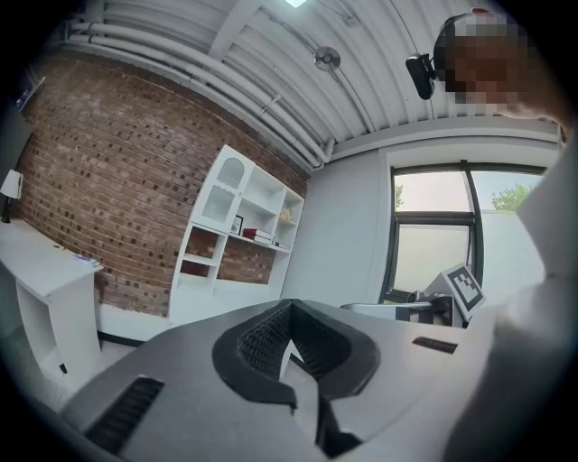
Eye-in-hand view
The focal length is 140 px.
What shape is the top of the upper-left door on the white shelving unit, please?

Rounded arch

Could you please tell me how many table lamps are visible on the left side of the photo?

There is one lamp visible on the left side.

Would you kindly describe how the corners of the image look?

Dark, with black vignetting

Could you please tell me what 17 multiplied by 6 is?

17 multiplied by 6 is 102.

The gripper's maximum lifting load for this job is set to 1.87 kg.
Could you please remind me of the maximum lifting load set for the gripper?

1.87 kg

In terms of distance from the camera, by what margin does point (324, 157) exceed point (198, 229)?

50 cm

